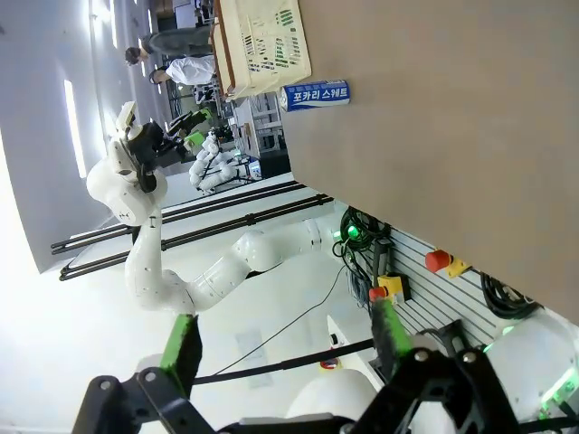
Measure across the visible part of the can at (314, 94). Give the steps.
Physical span ~ 4.9 cm
Endpoints: (312, 82), (316, 107)
Apparent span = sqrt((316 - 312)**2 + (107 - 82)**2) = 25 px
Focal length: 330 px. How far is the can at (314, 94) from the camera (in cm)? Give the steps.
Depth = focal length * physical span / apparent span = 330 * 4.9 / 25 = 64.7 cm
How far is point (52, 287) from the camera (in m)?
1.715
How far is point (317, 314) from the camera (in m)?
2.332
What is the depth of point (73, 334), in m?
1.818
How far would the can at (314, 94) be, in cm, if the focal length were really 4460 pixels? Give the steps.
Depth = focal length * physical span / apparent span = 4460 * 4.9 / 25 = 874.2 cm
